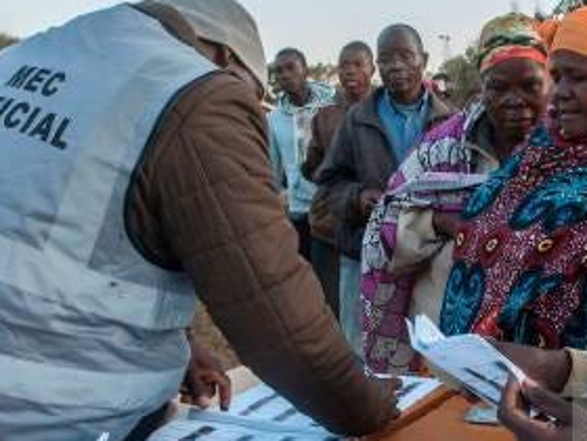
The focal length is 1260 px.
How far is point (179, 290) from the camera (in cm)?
177.1
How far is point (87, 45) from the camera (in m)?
1.784
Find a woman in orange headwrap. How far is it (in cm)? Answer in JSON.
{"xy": [581, 206], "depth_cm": 228.3}
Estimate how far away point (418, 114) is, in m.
4.036
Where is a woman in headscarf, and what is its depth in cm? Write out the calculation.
Pixel: (445, 190)
Edge pixels: (365, 362), (529, 17)
Span in the image = √((529 - 365)² + (362 - 17)²) = 382 px
Physical span ≈ 87.5 cm
Distance from the camera = focal length × physical span / span in the image = 1260 × 87.5 / 382 = 288.6 cm
